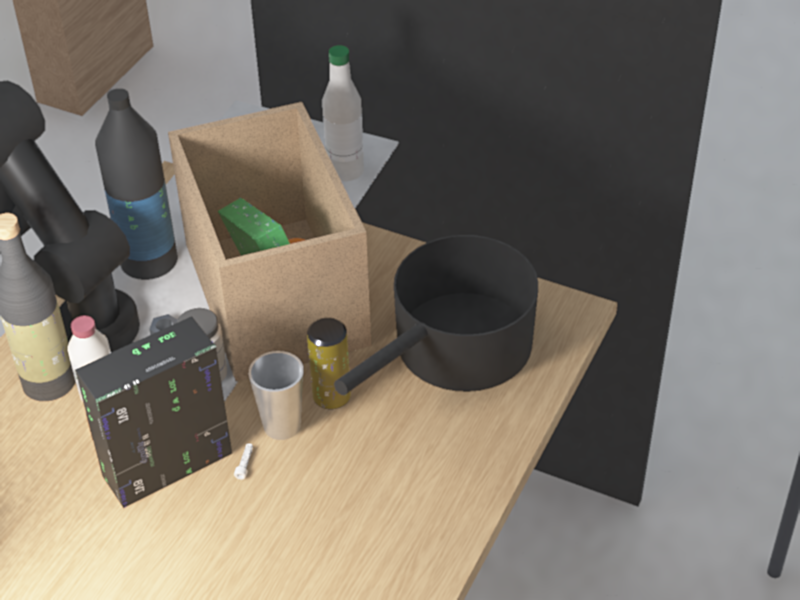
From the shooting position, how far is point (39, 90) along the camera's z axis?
3.914 metres

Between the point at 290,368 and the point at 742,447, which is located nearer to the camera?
the point at 290,368

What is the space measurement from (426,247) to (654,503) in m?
1.121

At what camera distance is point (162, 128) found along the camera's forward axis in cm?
386.9

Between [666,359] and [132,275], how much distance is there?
4.779 feet

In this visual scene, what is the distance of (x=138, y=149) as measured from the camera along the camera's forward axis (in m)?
2.039

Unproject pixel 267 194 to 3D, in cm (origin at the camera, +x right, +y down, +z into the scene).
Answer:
(-20.1, -16.0, 222.5)

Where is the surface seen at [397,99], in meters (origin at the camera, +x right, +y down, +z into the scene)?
(-0.004, -0.346, 2.530)

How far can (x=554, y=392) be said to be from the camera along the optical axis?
6.666ft

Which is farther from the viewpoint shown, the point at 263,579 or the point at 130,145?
the point at 130,145

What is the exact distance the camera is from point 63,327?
78.53 inches

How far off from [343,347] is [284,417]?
0.121 metres

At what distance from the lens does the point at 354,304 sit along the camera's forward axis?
2.027 metres

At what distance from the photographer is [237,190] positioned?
2.200m

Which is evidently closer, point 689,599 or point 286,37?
point 286,37

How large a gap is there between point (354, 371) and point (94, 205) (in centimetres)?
194.0

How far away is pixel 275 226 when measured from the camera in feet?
6.588
